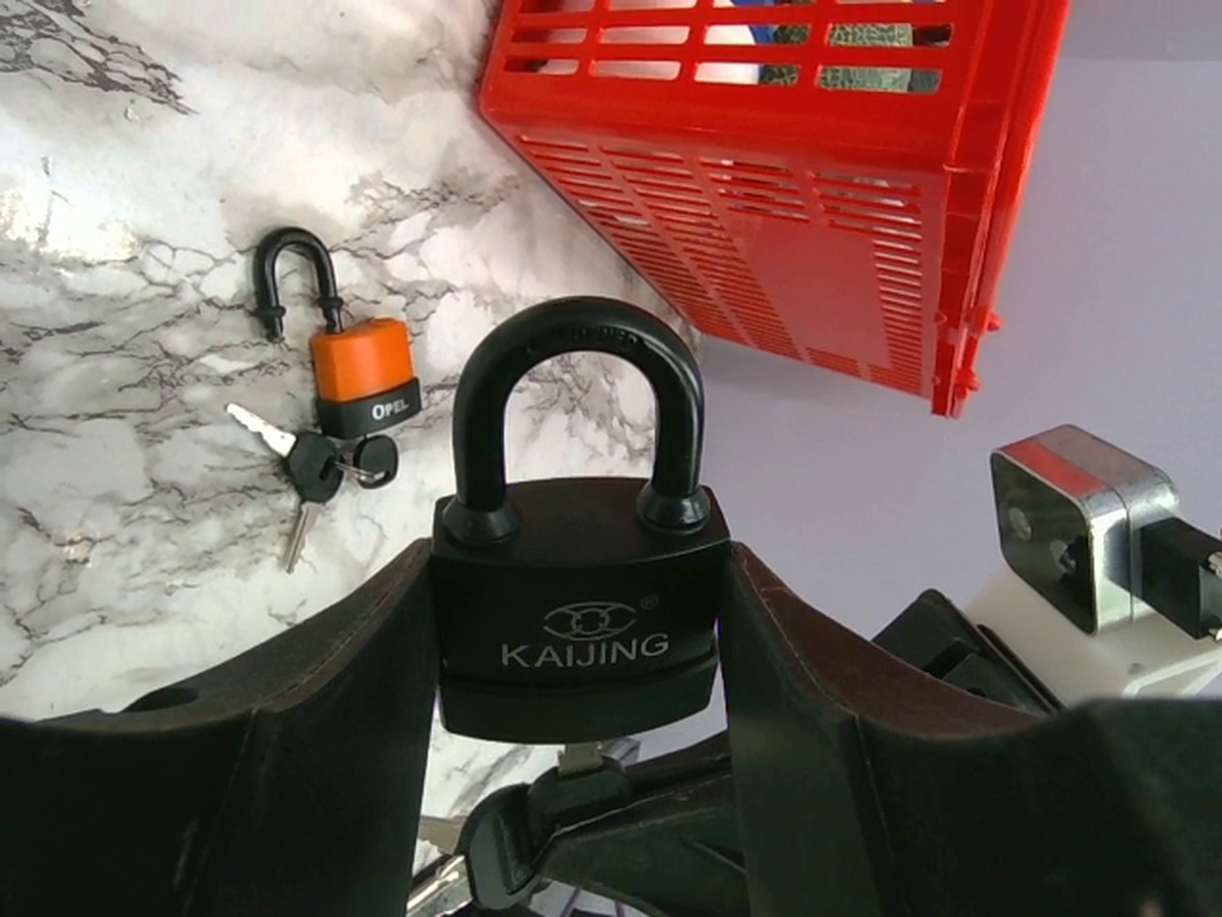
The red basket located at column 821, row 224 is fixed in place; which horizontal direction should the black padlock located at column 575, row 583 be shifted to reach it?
right
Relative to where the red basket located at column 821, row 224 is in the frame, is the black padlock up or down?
down
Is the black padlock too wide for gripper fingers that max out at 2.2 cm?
yes
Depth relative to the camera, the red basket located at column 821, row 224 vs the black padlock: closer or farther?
farther
